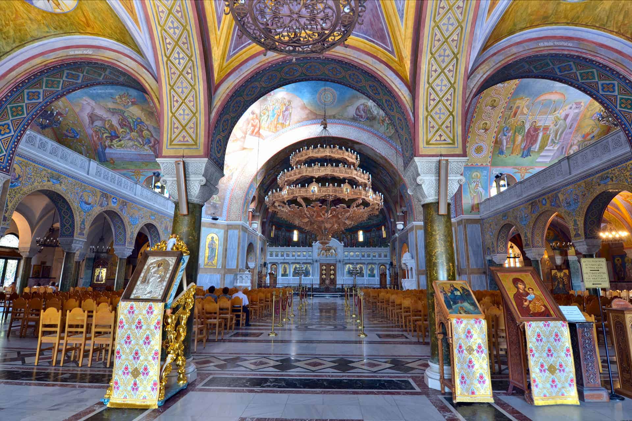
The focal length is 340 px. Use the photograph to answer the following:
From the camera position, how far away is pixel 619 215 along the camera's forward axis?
15.9m

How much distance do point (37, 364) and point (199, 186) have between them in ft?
12.1

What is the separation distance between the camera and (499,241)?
15055 millimetres

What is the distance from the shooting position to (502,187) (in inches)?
652

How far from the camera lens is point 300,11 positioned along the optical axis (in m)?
3.99

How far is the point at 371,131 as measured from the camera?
61.4 feet

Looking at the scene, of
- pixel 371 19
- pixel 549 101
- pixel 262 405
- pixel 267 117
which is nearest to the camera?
pixel 262 405

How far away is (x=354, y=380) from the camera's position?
15.0ft

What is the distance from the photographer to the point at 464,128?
5.32 m

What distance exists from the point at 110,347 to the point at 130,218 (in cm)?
1141

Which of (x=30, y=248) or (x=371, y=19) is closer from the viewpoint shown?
(x=371, y=19)

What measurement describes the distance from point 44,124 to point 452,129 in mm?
16197

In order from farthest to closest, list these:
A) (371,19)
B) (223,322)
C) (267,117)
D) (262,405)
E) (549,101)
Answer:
(267,117)
(549,101)
(223,322)
(371,19)
(262,405)

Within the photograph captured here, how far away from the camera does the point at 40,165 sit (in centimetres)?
1036

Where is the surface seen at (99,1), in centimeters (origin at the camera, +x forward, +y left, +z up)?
(588, 379, 366)

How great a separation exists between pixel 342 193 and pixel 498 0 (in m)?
8.46

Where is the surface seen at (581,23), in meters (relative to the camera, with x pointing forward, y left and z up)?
(6.32, -4.99, 3.52)

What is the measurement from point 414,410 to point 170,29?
243 inches

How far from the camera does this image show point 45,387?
4.12 meters

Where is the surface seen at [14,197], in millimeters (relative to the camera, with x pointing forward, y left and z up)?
(9375, 8410, 354)

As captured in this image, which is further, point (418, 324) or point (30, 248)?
point (30, 248)

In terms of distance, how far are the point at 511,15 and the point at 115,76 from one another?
784 centimetres

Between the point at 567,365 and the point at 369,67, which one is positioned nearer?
the point at 567,365
